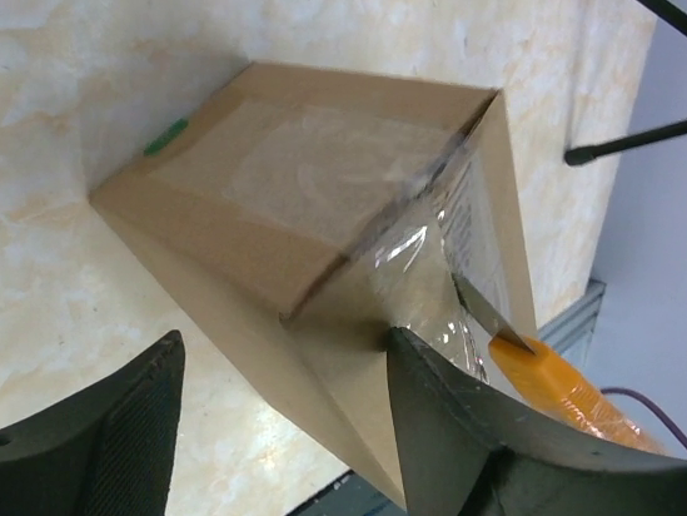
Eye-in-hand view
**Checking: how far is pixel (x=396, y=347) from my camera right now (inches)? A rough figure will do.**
about 5 in

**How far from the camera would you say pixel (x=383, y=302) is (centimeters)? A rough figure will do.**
about 14 cm

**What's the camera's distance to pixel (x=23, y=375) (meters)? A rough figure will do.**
about 0.20 m

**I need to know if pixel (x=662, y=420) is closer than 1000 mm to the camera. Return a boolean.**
true

